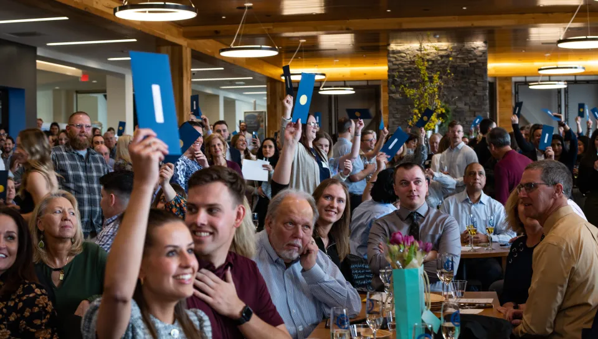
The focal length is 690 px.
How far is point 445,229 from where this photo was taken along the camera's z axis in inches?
170

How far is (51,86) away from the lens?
74.1 ft

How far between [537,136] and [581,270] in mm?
6708

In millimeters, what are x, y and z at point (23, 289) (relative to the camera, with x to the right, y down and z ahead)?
(-1098, 479, 2748)

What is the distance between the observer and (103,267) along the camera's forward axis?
3.41 m

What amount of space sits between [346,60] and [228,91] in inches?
371

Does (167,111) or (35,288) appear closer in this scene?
(167,111)

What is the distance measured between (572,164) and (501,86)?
13566mm

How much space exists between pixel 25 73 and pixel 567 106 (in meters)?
16.7

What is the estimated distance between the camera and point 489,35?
13750mm

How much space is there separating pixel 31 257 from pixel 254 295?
106 cm

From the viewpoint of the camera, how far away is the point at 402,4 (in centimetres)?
1120

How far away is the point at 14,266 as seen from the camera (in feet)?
9.35

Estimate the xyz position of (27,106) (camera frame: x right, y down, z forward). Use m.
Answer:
(-5.53, -1.29, 14.02)

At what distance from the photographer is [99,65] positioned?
16906 millimetres

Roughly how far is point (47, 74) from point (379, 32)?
1140 cm

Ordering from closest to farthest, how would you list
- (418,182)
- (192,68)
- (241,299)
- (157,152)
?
(157,152)
(241,299)
(418,182)
(192,68)

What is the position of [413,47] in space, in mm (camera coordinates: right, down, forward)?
(2368, -2509, 14180)

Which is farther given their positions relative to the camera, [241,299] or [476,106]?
[476,106]

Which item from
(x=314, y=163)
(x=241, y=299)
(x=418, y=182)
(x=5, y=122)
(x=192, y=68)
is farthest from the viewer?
(x=192, y=68)

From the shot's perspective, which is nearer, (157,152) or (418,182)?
(157,152)

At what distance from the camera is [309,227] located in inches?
125

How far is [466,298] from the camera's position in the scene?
363 cm
